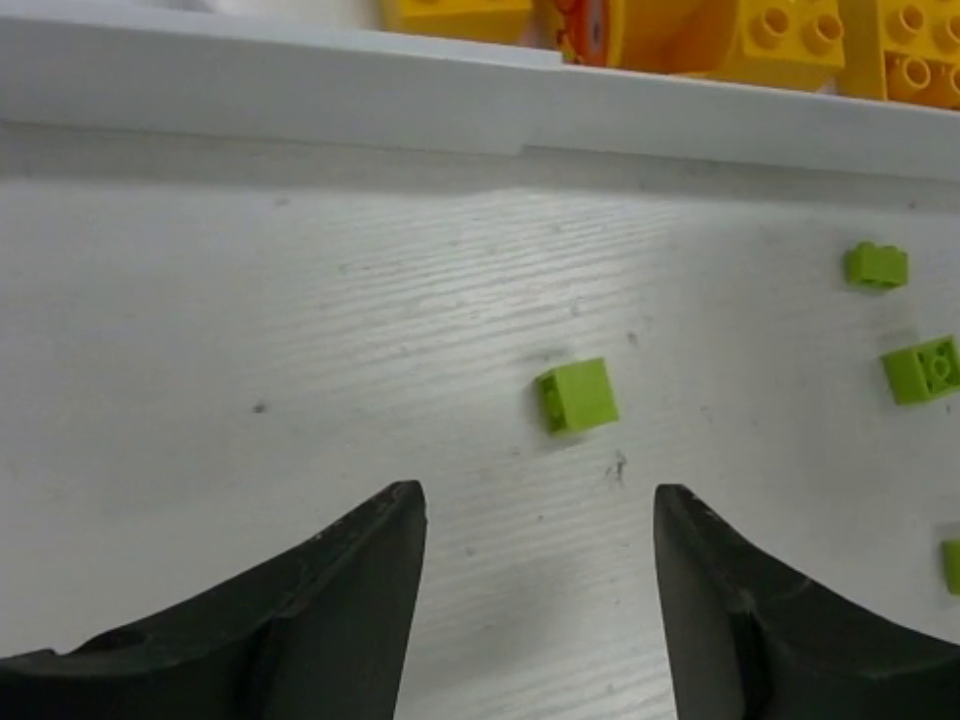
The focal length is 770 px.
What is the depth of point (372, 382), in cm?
18.1
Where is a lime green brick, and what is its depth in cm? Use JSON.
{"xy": [577, 394], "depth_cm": 18.0}
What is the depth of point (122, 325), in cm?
16.6
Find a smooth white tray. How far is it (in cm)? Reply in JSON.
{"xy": [178, 32], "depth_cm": 13.4}
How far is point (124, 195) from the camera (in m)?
0.169
